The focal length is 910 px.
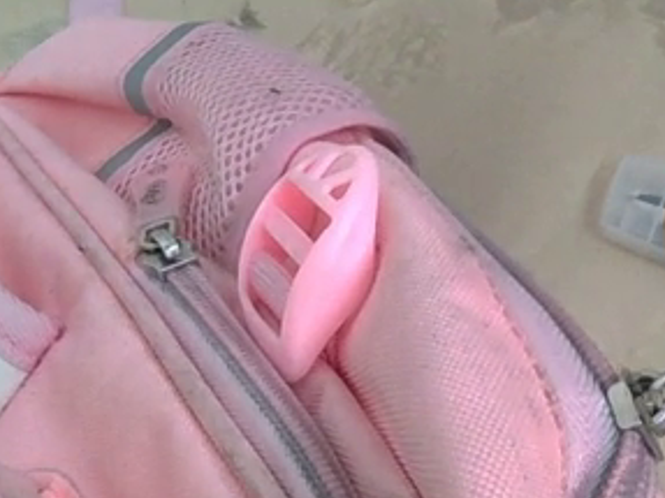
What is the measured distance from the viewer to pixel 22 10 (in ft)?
1.550

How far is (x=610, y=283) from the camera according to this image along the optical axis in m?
0.354

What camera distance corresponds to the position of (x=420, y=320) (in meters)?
0.118

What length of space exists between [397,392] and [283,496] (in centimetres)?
2.3

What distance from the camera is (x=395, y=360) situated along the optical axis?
4.65 inches

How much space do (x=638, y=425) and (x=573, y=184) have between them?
291mm

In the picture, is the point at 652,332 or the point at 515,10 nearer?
the point at 652,332

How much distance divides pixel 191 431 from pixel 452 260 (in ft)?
0.151

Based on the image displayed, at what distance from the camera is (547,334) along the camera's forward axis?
11.5 centimetres

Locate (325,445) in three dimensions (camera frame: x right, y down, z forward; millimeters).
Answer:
(-1, 27, 126)

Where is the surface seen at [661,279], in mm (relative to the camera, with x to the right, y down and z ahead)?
(134, 12, 353)

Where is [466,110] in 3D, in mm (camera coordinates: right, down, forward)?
(63, -64, 419)

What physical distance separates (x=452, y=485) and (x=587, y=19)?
405 mm

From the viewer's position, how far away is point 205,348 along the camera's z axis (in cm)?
14.4

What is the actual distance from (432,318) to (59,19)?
0.397 meters

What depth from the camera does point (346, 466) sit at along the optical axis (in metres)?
0.123

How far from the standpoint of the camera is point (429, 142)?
16.03 inches

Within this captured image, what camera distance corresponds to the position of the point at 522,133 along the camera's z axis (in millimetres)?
408

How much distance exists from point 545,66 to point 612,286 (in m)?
0.133
